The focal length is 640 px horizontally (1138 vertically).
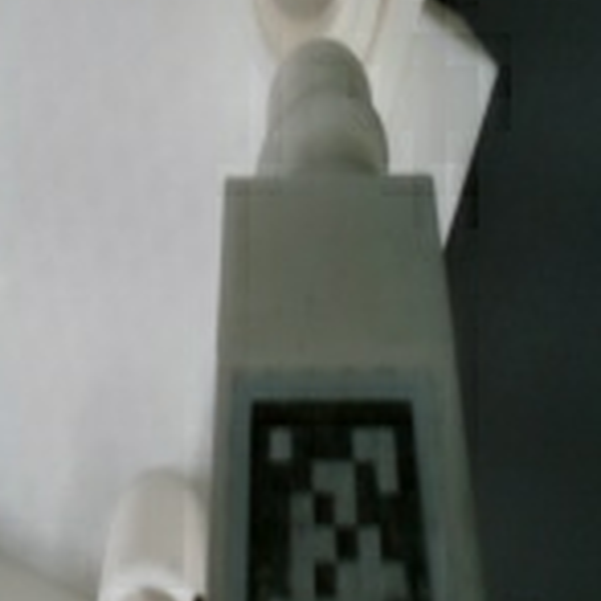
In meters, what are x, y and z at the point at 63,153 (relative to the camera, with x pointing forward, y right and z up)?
(0.174, -0.064, 0.022)

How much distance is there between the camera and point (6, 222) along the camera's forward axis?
177 mm

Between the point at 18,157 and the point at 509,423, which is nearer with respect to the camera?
the point at 18,157

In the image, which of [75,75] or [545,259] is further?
[545,259]

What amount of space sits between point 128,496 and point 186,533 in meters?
0.022

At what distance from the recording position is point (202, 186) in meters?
0.179

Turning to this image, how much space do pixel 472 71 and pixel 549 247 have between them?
0.055 meters

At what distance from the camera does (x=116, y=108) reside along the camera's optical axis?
0.172m

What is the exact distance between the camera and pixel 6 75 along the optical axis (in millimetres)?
167

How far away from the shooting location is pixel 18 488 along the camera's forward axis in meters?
0.198

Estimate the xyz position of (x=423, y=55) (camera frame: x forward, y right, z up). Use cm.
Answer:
(15.4, 2.9, 3.3)

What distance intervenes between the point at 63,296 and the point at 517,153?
0.432 feet

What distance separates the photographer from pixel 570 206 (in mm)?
191

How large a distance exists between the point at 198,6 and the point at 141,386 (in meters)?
0.067

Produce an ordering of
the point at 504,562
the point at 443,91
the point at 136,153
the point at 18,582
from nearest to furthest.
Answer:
1. the point at 443,91
2. the point at 136,153
3. the point at 18,582
4. the point at 504,562

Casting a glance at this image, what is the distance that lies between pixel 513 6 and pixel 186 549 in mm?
125

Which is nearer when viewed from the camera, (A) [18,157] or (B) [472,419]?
(A) [18,157]

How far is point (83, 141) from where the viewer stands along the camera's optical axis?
0.173m

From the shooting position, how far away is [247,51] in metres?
0.170

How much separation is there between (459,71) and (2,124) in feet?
0.387

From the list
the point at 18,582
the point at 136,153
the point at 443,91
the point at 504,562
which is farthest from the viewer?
the point at 504,562

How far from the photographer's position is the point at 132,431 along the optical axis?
0.197 m

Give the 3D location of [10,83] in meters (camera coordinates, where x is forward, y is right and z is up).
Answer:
(0.168, -0.076, 0.032)
